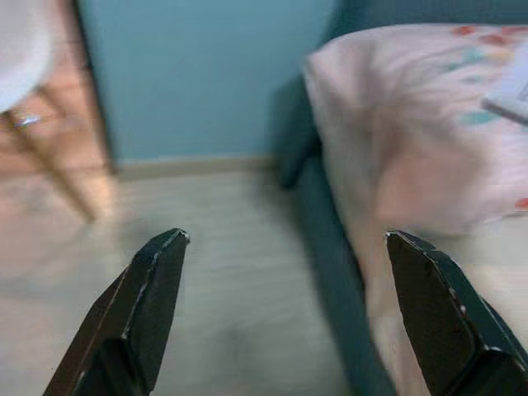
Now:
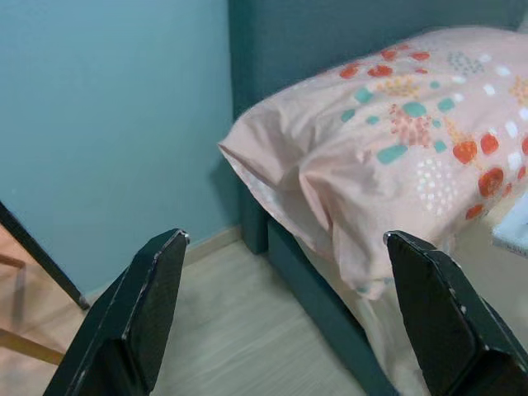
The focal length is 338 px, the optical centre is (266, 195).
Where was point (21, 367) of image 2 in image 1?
[49, 200]
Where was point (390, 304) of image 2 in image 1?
hidden
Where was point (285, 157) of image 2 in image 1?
[363, 92]
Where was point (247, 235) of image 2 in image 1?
[280, 166]
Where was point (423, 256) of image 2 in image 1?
on the gripper
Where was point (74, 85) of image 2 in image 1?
out of view
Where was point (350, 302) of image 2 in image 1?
[363, 253]
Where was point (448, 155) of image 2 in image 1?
out of view
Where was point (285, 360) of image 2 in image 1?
[273, 287]
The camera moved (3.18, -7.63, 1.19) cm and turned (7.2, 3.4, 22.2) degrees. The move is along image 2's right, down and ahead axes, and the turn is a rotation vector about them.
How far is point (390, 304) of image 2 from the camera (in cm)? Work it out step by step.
In image 1: hidden, so can't triangulate
Depth: about 49.1 cm
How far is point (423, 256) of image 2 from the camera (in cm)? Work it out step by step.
In image 1: it moves with the camera, so can't triangulate
Depth: about 8.8 cm
